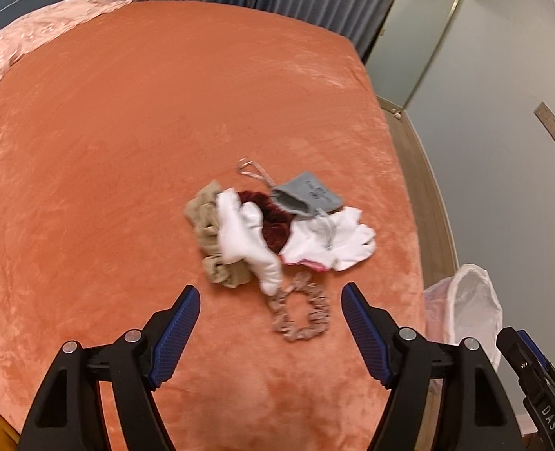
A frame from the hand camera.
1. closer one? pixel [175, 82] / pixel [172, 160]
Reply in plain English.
pixel [172, 160]
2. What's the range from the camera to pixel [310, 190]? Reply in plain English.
Depth: 13.6 inches.
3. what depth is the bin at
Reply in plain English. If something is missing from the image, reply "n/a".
The camera is 15.5 inches from the bin.
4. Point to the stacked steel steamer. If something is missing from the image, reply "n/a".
n/a
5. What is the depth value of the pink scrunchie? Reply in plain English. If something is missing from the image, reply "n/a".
Roughly 10.1 inches.
